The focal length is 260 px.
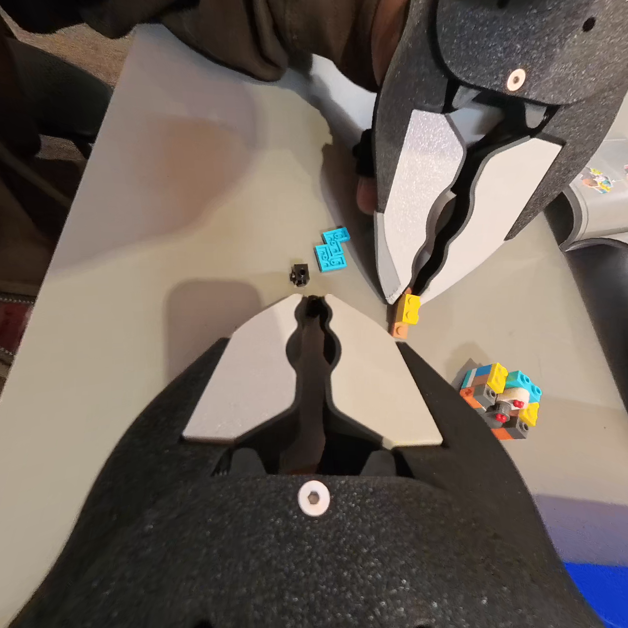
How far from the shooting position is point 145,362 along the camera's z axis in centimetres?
12.9

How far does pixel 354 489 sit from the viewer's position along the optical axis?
0.169 feet

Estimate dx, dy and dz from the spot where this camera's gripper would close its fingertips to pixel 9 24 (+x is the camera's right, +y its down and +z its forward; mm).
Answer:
(-737, -695, 494)

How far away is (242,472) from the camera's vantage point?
5.7cm

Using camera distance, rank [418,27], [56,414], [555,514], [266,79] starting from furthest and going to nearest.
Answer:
[266,79], [555,514], [56,414], [418,27]

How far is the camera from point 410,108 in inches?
4.13

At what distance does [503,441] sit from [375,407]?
14.1cm

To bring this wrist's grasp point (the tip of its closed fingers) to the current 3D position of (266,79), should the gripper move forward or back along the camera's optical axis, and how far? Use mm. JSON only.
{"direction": "forward", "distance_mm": 38}

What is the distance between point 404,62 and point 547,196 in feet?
0.276

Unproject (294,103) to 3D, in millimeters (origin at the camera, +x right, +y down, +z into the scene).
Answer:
(-14, -148, 186)

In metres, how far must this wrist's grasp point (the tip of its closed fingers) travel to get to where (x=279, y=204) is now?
0.067

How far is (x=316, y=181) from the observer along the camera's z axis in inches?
6.87

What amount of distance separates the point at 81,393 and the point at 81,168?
222 millimetres

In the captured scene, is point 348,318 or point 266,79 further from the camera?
point 266,79

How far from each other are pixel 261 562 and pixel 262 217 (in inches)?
6.14

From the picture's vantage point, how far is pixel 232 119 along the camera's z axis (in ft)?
0.564

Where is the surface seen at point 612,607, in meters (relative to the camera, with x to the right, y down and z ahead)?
(0.122, 0.120, 0.108)

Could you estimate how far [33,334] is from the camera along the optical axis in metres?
0.122

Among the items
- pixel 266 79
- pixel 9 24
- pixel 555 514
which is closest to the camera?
pixel 555 514

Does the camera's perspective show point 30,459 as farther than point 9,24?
No

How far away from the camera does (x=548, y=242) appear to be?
20.7cm

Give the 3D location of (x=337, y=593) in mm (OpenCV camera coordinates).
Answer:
(3, 42, 39)

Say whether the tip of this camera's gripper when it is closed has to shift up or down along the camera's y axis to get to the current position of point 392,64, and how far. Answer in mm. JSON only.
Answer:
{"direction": "up", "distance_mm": 85}

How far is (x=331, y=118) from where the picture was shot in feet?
0.623

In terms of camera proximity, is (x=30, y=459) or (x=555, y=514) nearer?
(x=30, y=459)

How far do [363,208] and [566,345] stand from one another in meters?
0.176

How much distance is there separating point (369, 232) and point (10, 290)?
0.209m
